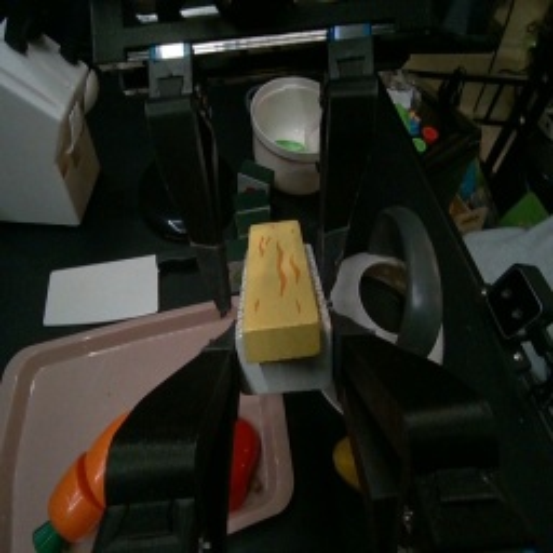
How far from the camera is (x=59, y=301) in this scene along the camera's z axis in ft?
1.036

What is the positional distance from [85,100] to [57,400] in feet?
0.686

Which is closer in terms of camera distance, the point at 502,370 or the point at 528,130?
the point at 502,370

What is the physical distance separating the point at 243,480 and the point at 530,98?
1716 millimetres

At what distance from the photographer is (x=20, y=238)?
34.5 centimetres

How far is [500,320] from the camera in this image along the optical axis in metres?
0.340

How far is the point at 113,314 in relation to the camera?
313 mm

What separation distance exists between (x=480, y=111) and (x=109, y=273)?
1.637m

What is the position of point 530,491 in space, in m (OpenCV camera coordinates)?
(0.206, 0.130, 0.274)

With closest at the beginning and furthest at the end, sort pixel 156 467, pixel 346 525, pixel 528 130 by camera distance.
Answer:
pixel 156 467
pixel 346 525
pixel 528 130

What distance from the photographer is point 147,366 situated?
29.3 centimetres

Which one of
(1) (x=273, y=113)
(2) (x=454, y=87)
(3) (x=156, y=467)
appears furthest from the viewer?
(2) (x=454, y=87)

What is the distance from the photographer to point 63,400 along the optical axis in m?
0.274

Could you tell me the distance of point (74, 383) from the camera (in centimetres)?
28.1

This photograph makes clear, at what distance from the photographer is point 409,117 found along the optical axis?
793mm

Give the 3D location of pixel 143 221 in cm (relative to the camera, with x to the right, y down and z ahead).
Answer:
(-14.5, -4.7, 36.7)

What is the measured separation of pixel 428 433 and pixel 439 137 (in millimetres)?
835

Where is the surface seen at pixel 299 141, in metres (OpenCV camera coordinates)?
(0.027, -0.129, 0.422)

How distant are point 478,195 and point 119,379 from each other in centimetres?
161.2

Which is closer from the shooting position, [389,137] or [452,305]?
[452,305]

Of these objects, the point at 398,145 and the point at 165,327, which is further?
the point at 398,145

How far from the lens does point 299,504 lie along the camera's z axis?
0.255 meters

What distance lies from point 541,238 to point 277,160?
1.703 feet
